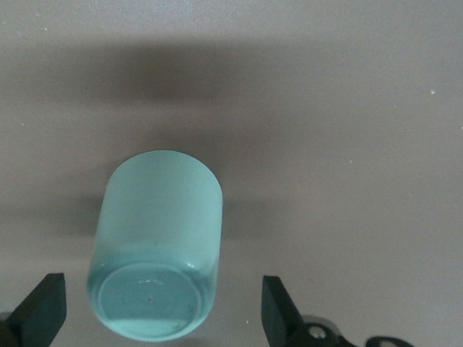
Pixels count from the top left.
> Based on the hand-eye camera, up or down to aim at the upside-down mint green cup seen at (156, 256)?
up
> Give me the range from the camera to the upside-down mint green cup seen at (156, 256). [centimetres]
12.9
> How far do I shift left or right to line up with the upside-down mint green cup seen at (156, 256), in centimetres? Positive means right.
-0.2
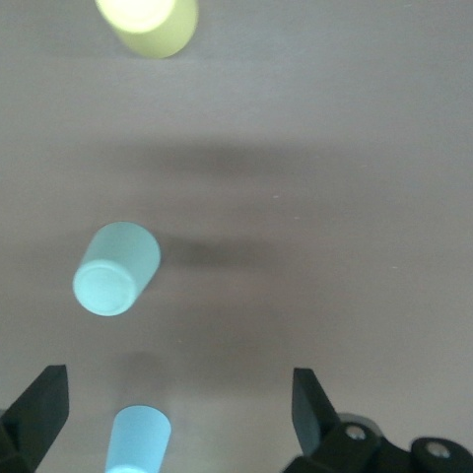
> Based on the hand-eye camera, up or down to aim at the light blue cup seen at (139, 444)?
down
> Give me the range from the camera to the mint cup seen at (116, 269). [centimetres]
32.6
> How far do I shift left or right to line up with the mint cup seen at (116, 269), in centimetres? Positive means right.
-6.7
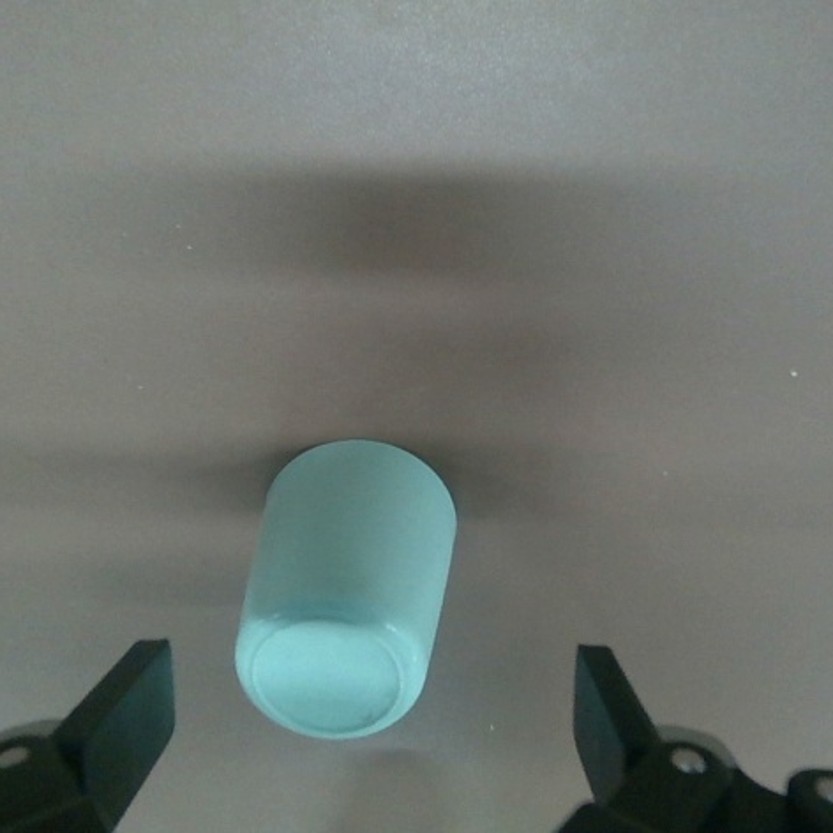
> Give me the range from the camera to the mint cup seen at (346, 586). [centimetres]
19.0
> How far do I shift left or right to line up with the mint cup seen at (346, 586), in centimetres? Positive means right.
-1.1
